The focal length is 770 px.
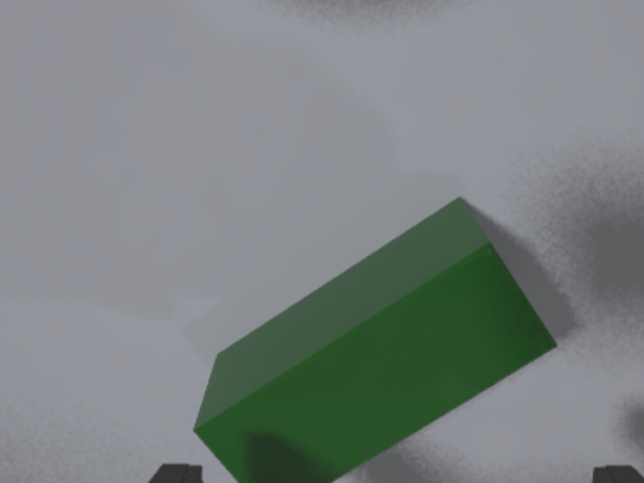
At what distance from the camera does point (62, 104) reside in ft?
0.547

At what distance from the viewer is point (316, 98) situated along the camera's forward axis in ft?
0.543

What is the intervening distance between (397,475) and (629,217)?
85 millimetres

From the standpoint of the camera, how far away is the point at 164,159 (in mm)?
170

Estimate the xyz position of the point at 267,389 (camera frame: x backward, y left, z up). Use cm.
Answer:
(-14.6, 1.0, -2.8)

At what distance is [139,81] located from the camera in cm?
16.5

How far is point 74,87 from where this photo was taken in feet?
0.543

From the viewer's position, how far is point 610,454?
0.191m

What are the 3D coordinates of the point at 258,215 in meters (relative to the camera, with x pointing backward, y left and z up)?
(-0.173, 0.014, 0.006)

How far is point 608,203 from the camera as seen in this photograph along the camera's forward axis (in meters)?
0.172

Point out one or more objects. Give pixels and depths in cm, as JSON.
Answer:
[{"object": "block", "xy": [368, 360], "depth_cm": 14.4}]

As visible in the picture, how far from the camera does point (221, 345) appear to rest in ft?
0.600
